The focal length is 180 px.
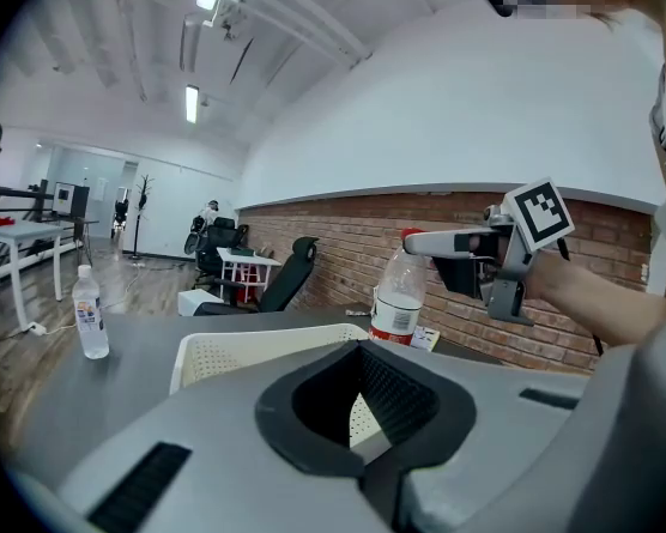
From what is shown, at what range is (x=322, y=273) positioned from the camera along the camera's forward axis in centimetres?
141.5

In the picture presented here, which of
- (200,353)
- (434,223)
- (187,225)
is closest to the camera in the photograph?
(200,353)

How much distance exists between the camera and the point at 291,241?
6.102ft

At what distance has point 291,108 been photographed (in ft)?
6.981

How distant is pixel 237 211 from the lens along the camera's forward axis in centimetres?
413.4

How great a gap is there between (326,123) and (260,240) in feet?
6.121

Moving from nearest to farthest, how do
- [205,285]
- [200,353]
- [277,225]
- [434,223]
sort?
1. [200,353]
2. [434,223]
3. [277,225]
4. [205,285]

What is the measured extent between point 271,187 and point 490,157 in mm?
2256

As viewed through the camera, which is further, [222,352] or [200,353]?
[222,352]

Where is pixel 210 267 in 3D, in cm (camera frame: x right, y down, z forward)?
(-179.4, 4.0, 243.0)

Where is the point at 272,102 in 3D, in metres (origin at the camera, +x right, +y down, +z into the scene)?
(-1.072, -2.648, 2.258)

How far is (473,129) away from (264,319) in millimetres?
1162

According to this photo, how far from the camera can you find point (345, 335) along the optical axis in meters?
0.444

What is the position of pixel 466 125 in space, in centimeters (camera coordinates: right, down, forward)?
(56.5, -61.0, 52.1)

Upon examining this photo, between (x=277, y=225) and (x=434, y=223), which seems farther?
(x=277, y=225)

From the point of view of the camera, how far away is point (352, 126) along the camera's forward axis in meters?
1.076

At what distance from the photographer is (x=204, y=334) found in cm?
27.9

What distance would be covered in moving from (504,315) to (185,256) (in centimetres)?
514.4

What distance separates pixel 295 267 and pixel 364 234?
532 mm

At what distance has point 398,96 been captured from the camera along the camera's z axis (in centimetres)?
78.6

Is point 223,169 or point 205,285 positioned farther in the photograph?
point 223,169

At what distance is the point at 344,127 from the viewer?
1.143 meters

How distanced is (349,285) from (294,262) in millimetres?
448
